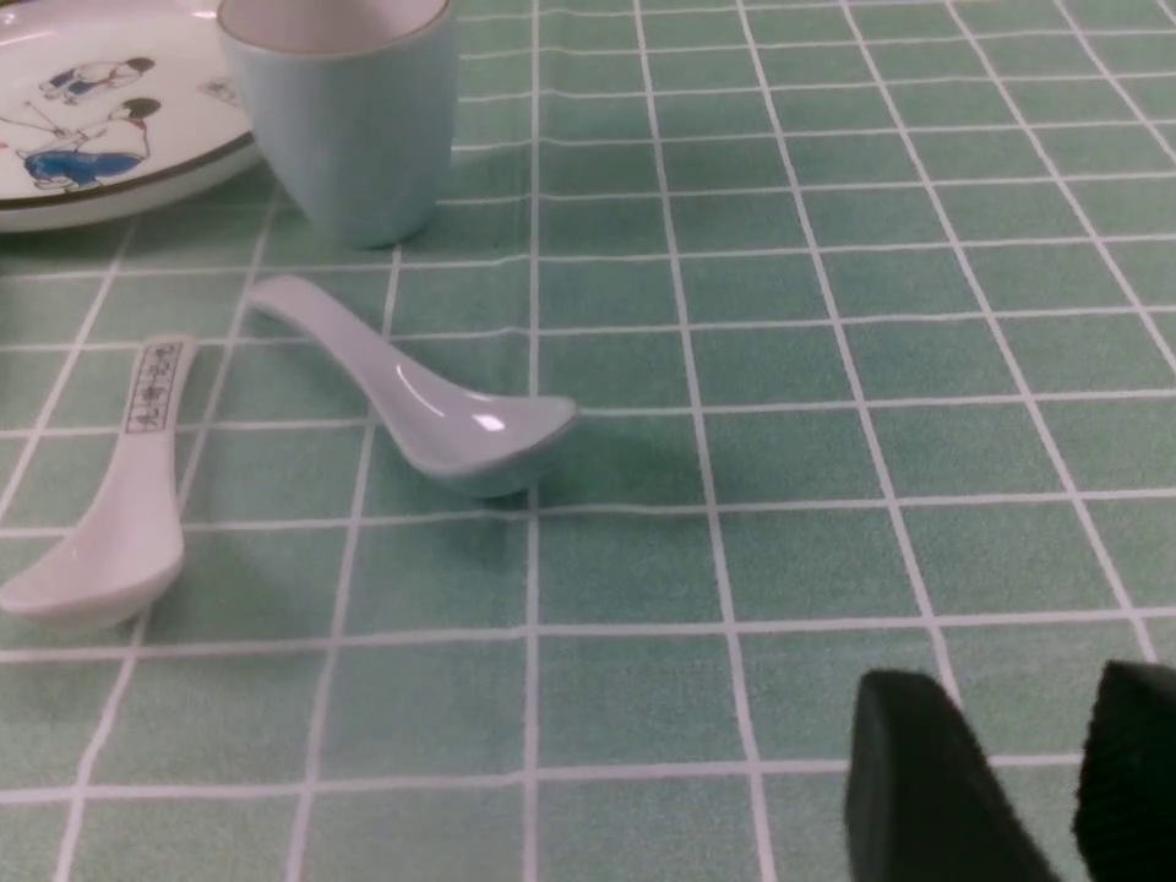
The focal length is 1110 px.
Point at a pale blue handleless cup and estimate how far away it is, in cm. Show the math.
Pixel: (339, 63)
Edge pixels: (251, 123), (453, 123)
Apparent span = 453 - 251 = 202 px
True span ≈ 6.4 cm
Distance = focal length × true span / apparent span = 1110 × 6.4 / 202 = 35.2 cm
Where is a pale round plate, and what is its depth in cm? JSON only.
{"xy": [41, 118], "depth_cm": 45.0}
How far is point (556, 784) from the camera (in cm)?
24.4
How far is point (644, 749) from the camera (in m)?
0.249
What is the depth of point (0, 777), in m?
0.247
